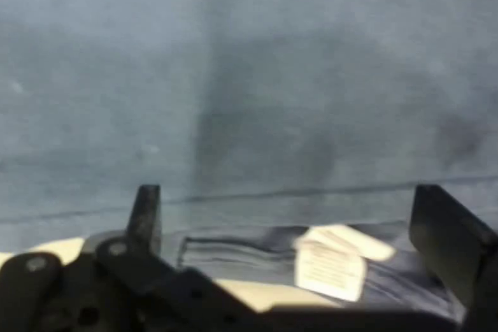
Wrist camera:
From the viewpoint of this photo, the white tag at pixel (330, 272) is 21 centimetres away.
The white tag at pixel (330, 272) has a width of 3 centimetres.
